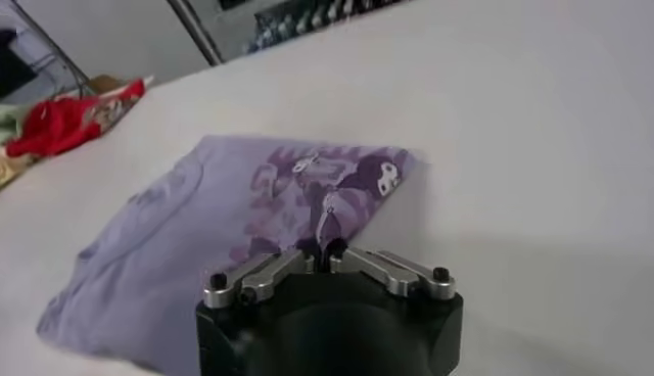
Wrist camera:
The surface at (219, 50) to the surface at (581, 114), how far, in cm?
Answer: 149.2 cm
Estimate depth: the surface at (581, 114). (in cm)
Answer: 23.8 cm
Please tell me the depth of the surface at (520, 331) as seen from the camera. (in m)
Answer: 0.165 m
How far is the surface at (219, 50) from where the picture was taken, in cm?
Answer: 145.6 cm
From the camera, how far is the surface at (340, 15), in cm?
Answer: 129.6 cm
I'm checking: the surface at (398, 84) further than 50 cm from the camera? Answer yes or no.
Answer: no
